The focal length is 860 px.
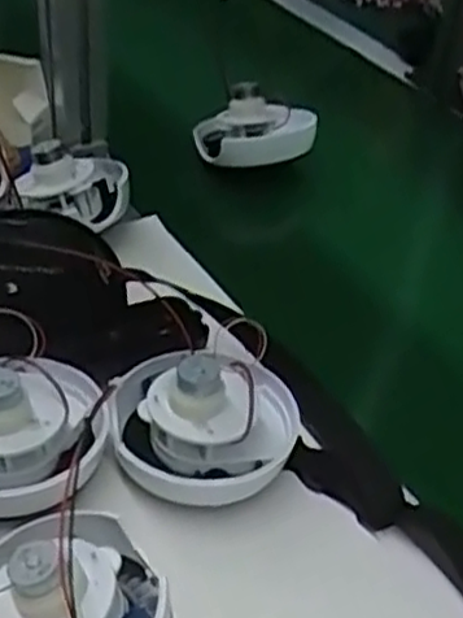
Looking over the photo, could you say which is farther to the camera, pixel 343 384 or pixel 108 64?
pixel 343 384

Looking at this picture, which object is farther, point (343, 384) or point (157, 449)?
point (343, 384)

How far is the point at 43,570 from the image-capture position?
1.160 ft

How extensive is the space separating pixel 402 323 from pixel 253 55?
0.51m

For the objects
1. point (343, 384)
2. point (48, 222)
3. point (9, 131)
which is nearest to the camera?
point (48, 222)

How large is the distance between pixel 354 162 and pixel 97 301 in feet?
1.08

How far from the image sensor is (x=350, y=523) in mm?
475

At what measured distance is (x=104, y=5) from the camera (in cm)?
61.0

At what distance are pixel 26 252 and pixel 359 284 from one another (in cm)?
43.6

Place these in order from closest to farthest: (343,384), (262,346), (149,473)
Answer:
(149,473) < (262,346) < (343,384)

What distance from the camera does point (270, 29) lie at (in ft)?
3.96

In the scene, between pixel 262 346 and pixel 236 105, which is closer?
pixel 262 346

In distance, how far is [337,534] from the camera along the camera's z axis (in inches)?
18.79

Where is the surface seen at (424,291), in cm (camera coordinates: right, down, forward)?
(20.5, -1.8, 91.8)

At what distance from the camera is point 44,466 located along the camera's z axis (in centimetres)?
46.5

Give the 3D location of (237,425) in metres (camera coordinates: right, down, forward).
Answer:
(0.004, 0.062, 0.459)

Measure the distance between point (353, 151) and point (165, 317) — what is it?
0.30m

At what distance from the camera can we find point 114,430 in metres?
0.48

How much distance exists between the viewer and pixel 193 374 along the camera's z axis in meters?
0.46

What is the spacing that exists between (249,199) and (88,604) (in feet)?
1.47

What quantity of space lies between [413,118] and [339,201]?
0.10 m

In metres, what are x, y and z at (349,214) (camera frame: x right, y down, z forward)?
(0.112, -0.088, 0.829)

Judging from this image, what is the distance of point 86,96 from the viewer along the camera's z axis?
26.59 inches
